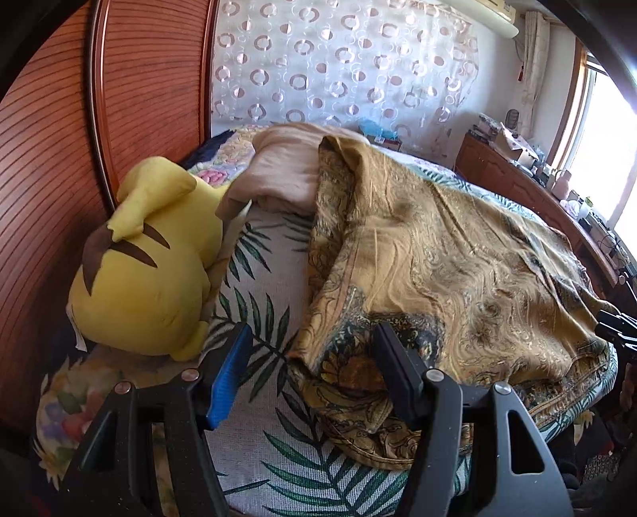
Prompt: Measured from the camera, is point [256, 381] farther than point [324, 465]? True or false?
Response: True.

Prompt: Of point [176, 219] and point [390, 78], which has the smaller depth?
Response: Closer: point [176, 219]

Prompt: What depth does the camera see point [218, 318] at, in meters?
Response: The camera is 0.135m from point [218, 318].

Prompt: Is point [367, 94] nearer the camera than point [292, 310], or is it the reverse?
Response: Looks like point [292, 310].

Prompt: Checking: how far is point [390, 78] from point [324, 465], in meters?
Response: It's about 2.014m.

